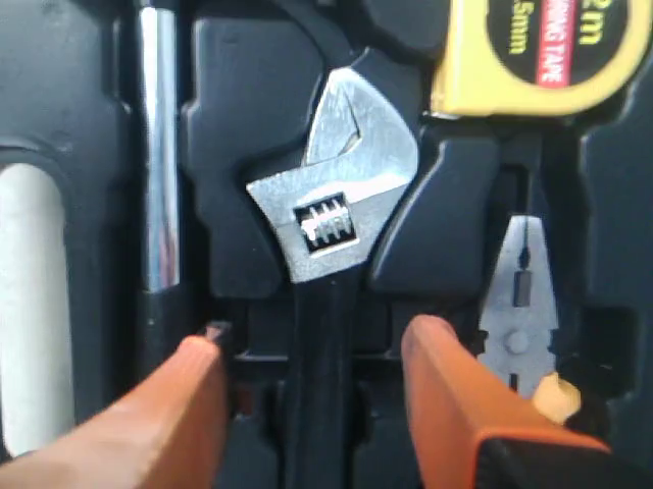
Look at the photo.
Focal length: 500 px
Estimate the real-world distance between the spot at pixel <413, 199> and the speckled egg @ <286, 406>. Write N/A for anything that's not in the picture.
N/A
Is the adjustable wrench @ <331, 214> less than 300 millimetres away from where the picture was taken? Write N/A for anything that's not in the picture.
yes
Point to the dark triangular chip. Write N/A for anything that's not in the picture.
N/A
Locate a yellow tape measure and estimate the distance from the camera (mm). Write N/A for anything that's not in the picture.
<542, 51>, 134 millimetres
